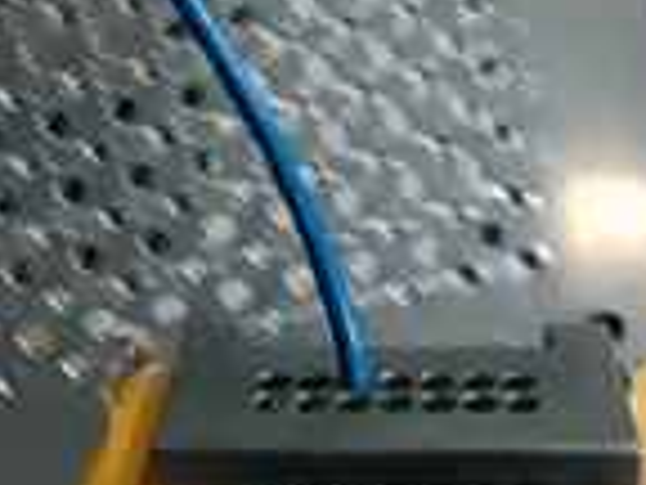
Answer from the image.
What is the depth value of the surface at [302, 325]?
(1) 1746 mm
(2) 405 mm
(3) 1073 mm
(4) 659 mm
2
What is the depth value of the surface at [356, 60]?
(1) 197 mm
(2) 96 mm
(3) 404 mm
3
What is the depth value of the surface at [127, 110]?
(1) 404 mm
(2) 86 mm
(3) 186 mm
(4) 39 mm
1
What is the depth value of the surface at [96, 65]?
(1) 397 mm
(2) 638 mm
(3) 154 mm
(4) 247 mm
1
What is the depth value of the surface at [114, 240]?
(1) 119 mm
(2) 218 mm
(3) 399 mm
3
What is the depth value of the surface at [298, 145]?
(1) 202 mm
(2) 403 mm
2
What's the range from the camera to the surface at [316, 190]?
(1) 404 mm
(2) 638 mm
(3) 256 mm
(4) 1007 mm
1
